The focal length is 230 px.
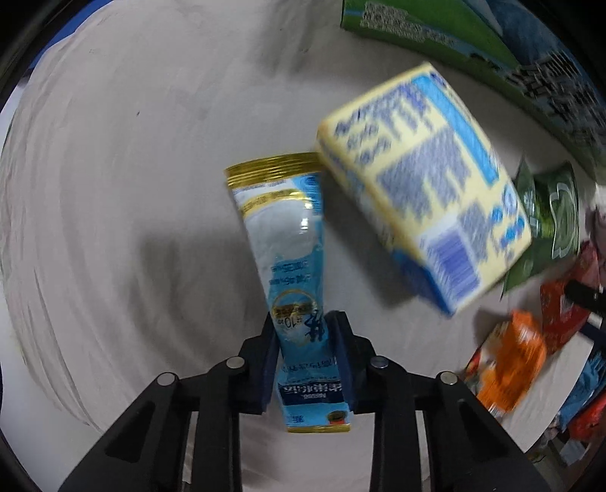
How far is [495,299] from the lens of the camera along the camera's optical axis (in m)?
0.087

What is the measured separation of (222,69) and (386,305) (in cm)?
12.9

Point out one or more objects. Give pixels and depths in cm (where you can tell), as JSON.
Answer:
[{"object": "yellow-and-blue pack", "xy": [424, 182]}, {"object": "grey cloth-covered table", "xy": [133, 170], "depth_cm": 8.5}]

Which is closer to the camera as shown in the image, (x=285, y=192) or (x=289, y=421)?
(x=285, y=192)

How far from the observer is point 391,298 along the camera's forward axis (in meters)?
0.091

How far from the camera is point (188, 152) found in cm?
8.3

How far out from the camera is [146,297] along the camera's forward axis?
0.310ft

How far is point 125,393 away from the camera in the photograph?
10.6 centimetres

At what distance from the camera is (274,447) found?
106 millimetres

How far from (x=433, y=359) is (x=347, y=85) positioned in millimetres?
131

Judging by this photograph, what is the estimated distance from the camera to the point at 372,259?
3.56 inches

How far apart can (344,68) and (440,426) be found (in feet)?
0.451

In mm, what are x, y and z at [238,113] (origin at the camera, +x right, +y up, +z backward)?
(-27, 59, -79)

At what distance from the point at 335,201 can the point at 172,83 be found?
102 mm

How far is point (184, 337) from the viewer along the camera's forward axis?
0.318 feet

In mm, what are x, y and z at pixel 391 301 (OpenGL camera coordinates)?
(36, -19, -91)
